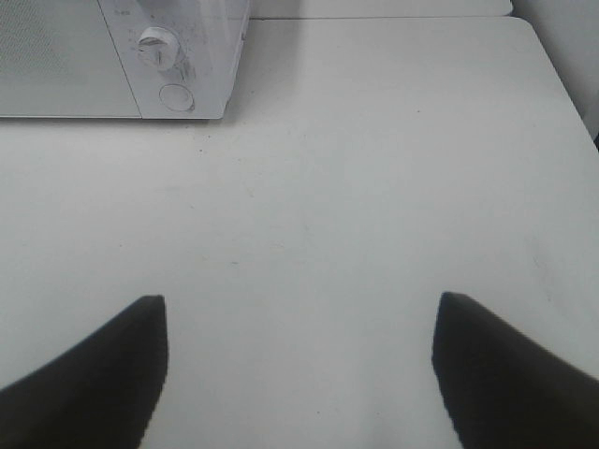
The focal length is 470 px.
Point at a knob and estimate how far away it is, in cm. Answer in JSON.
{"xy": [159, 47], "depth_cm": 43.8}
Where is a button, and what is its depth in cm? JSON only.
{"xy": [175, 97], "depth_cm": 50.3}
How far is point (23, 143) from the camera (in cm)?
53.2
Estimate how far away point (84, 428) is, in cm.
7.7
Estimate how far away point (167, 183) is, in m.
0.485
